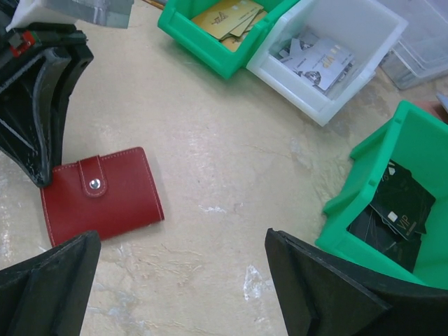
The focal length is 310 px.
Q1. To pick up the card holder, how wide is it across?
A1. about 103 mm

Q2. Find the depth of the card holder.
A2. about 284 mm

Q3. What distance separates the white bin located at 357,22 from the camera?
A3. about 416 mm

